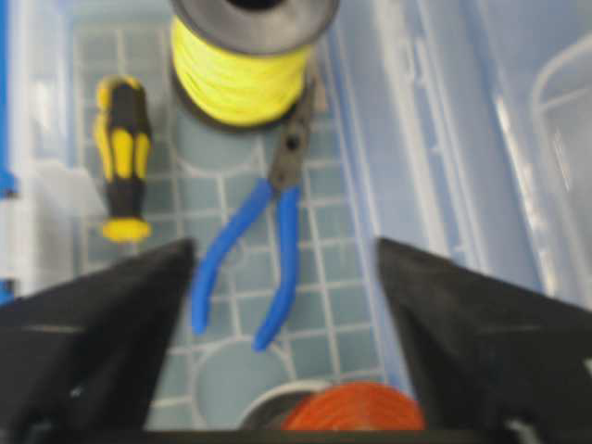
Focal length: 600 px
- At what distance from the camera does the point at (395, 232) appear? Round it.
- About 13 in from the camera.
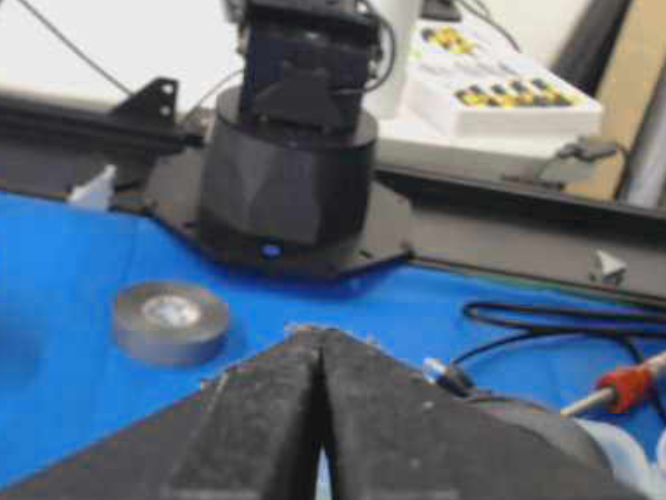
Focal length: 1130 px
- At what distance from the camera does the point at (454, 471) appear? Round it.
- About 4 in from the camera.
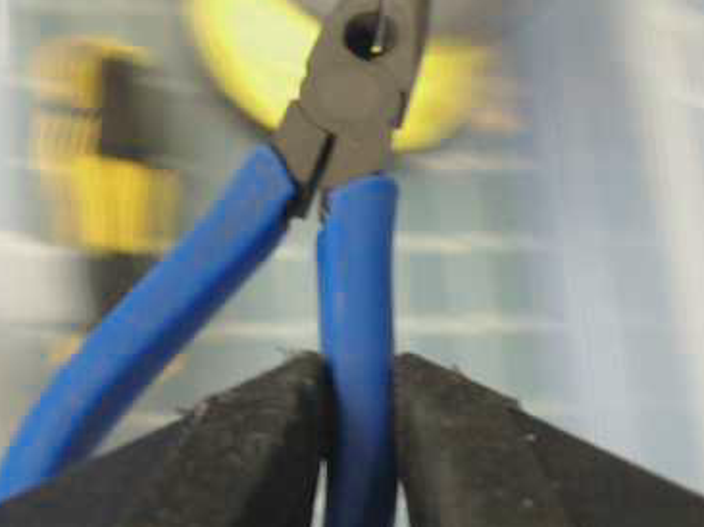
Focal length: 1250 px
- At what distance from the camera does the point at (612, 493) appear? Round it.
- About 4 in from the camera.
